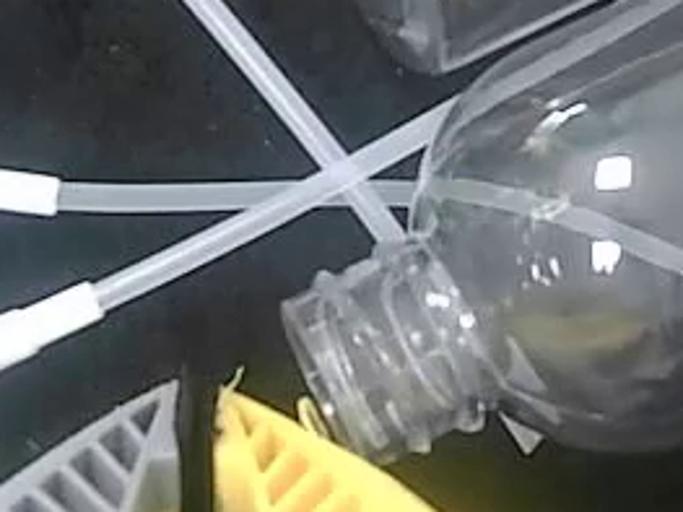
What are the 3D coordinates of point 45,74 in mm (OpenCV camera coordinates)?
(-46, -28, 181)

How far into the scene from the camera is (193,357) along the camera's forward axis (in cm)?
17.4

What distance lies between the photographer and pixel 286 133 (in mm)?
179

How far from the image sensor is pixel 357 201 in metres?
0.177

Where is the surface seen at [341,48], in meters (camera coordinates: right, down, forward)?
(0.000, -0.032, 0.181)

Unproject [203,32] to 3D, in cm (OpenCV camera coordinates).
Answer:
(-2.1, -3.4, 18.1)

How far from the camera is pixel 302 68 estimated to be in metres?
0.180

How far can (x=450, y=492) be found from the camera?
0.171 m

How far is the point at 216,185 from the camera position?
178mm

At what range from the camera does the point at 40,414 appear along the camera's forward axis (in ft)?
0.563

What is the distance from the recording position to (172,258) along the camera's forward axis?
0.176 meters

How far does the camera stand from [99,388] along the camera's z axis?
6.82 inches
